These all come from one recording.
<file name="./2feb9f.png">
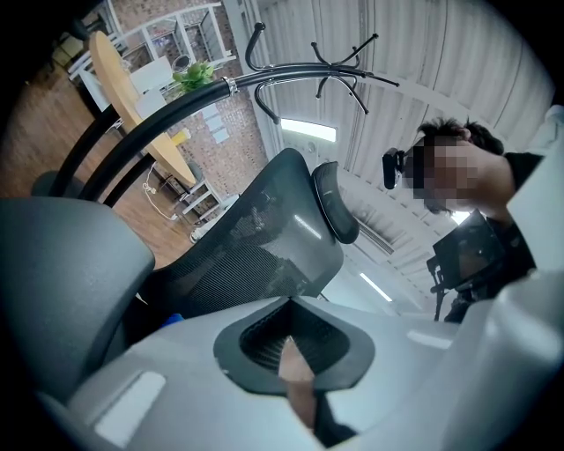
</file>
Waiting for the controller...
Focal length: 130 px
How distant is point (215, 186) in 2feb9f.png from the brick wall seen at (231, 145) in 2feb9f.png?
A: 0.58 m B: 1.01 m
B
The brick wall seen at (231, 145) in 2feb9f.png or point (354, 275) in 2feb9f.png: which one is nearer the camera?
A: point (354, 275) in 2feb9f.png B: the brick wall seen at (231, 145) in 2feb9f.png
B
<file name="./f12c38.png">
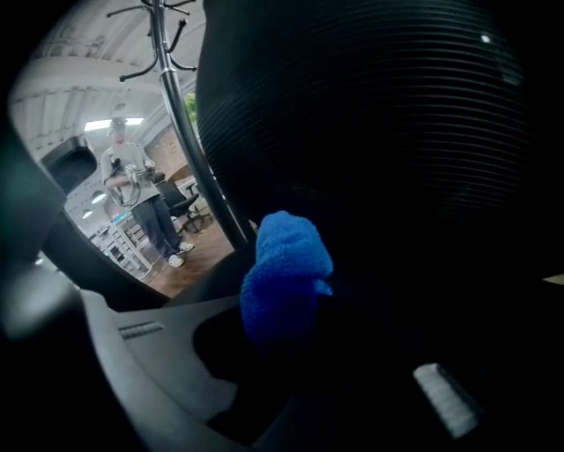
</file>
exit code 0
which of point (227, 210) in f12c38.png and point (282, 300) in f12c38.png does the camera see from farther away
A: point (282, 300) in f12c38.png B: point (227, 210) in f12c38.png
B
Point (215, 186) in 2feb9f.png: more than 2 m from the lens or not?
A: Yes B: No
A
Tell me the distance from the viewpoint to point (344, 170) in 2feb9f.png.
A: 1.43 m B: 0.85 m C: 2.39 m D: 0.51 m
C
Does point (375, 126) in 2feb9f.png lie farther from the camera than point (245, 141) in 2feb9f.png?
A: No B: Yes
A
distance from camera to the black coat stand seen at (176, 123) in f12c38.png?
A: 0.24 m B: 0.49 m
A
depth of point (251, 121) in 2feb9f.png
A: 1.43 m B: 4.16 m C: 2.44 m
C
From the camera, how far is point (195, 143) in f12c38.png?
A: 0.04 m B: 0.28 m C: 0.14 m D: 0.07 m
B
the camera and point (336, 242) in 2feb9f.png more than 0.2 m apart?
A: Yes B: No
A
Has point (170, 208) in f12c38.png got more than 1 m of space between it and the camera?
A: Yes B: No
A
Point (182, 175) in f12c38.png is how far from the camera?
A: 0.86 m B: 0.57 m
B
